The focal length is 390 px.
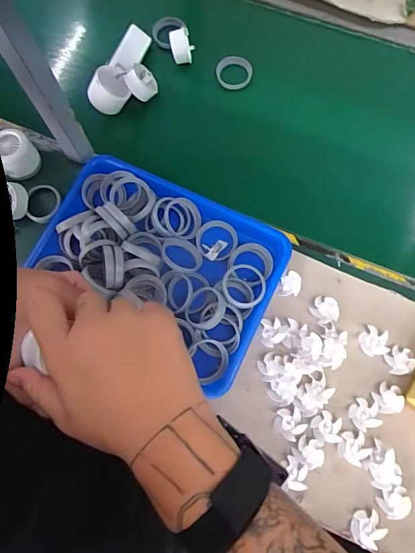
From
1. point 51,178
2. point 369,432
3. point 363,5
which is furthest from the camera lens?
point 363,5

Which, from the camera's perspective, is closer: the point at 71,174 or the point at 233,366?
the point at 233,366

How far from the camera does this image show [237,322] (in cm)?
53.6

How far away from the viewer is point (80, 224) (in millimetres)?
553

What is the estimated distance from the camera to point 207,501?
217 mm

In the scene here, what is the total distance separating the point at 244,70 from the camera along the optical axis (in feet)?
2.291

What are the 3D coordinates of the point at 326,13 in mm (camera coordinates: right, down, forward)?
(219, -484, 718)

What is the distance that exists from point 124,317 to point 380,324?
1.335 ft

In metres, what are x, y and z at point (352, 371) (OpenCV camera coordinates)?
(0.197, 0.129, 0.529)

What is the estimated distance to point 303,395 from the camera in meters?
0.514

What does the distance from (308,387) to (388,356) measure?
11.8cm

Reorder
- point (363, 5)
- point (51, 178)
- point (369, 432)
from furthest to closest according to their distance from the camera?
point (363, 5), point (51, 178), point (369, 432)

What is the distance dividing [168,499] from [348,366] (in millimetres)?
374

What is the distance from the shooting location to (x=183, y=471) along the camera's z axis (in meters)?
0.225

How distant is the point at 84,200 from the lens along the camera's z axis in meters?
0.601

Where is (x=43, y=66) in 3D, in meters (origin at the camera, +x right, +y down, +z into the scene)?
(-0.208, -0.266, 0.494)

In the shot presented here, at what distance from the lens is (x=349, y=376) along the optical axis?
1.730 ft

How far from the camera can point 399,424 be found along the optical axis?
50.9 centimetres

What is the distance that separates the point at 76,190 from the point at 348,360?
1.574 ft

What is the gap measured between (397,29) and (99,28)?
0.592 metres

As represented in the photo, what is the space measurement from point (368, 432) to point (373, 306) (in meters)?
0.169

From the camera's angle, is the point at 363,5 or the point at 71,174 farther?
the point at 363,5

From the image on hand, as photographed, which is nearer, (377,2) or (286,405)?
(286,405)
